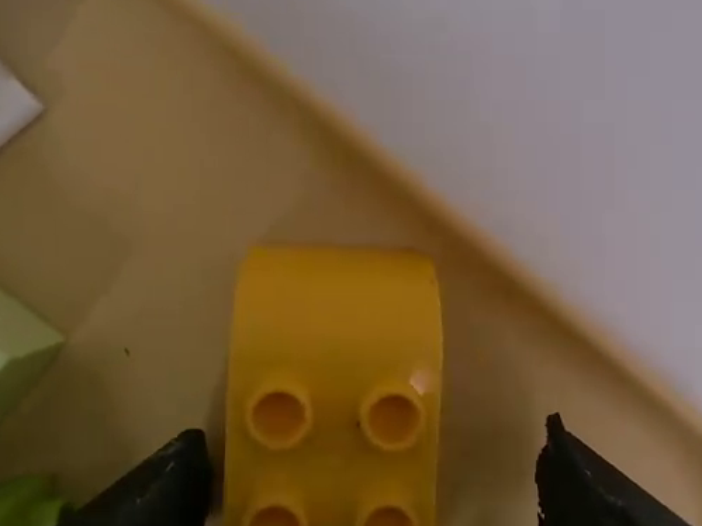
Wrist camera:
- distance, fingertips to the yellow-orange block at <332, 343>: 1 in
